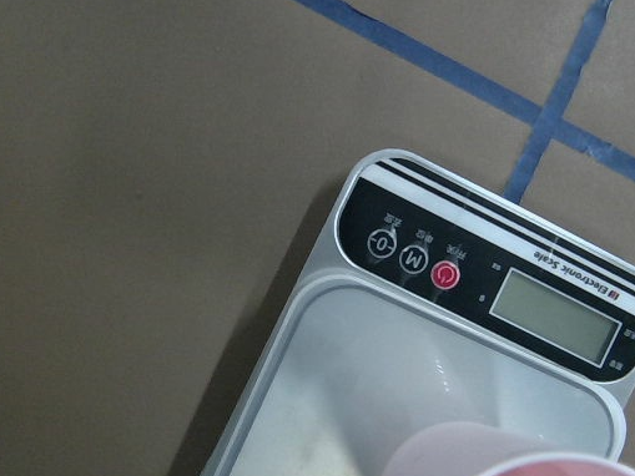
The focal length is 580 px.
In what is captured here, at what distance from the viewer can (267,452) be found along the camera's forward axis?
0.712 ft

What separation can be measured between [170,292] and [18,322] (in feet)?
0.21

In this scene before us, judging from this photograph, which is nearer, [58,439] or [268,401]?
[268,401]

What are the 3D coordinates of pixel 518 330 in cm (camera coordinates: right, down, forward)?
(8.3, 3.9, 23.6)

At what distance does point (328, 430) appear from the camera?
0.716 feet

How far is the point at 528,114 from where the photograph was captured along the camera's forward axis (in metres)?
0.26

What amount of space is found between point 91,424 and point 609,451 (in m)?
0.21

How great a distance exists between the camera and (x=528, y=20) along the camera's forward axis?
0.839 ft

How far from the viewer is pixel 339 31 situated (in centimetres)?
25.3

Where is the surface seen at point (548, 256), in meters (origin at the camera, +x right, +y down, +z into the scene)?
(0.096, 0.007, 0.236)

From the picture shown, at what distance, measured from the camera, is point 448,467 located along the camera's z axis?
0.18 m

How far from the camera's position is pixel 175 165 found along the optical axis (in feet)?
0.82

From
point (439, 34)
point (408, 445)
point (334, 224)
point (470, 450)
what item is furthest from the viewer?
point (439, 34)

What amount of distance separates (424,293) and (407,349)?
0.087 ft

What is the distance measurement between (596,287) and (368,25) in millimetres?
148

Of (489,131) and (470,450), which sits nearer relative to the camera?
(470,450)

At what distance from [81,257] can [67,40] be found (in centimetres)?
9.0

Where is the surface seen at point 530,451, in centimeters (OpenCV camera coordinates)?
(7.3, 7.3, 19.3)

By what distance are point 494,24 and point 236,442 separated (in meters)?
0.21

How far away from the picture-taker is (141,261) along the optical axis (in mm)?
249

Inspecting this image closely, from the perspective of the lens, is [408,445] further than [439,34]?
No

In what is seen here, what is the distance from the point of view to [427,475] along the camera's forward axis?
0.18 m

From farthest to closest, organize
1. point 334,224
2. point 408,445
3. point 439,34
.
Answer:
point 439,34 > point 334,224 > point 408,445
